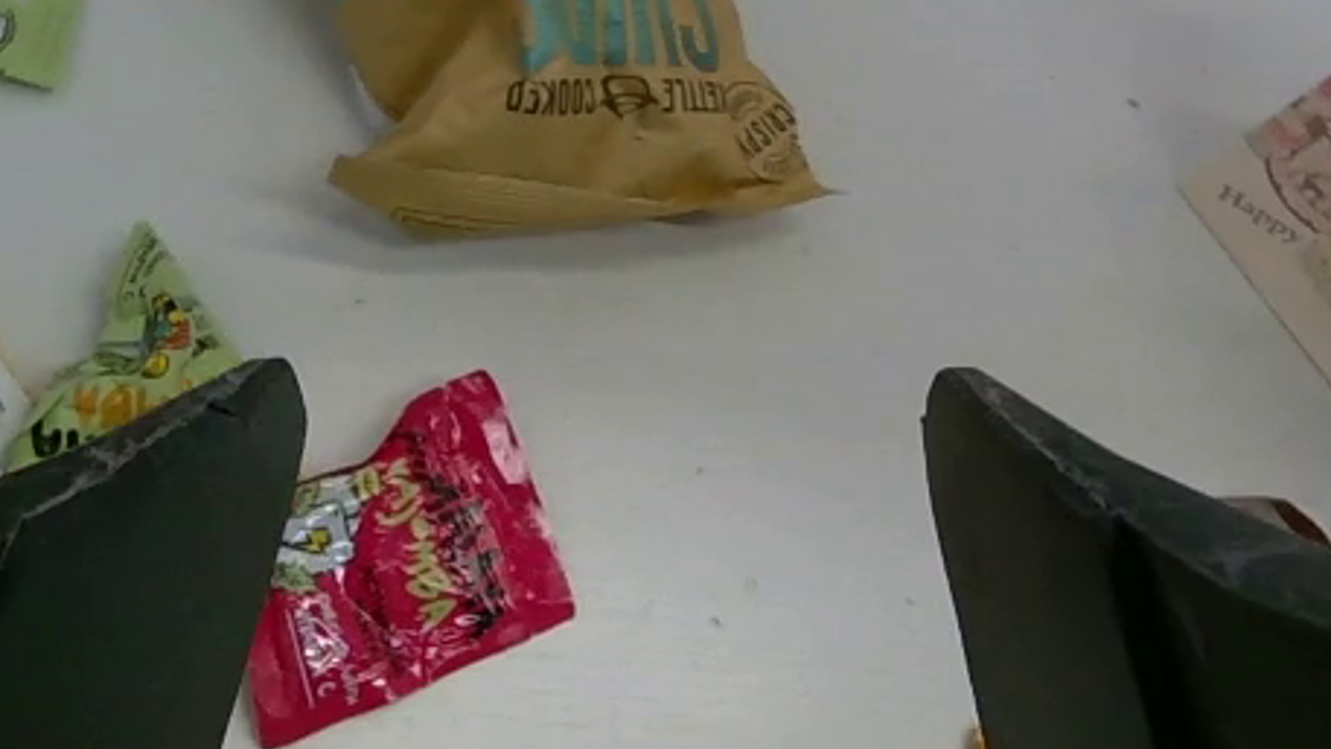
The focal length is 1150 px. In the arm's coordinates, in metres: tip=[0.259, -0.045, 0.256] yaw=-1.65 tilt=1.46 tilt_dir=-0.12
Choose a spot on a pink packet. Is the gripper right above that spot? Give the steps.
Pink packet: pixel (403, 558)
Going straight down, the gripper lands at: (330, 716)
Error right in the picture ~ 0.013 m
Error up in the picture ~ 0.046 m
Picture right, in the arm's axes = (cos(yaw), sin(yaw)) = (cos(-1.65), sin(-1.65)) = (-0.079, -0.997)
Picture up, in the arm's axes = (-sin(yaw), cos(yaw)) = (0.997, -0.079)
Move = error right * picture right + error up * picture up = 0.013 * (-0.079, -0.997) + 0.046 * (0.997, -0.079) = (0.045, -0.017) m
New position = tip + move = (0.259, -0.045) + (0.045, -0.017) = (0.304, -0.062) m
Length of the move = sqrt(0.045**2 + (-0.017)**2) = 0.048 m
Lined up (within 0.02 m)? 0.048 >= 0.02, so no
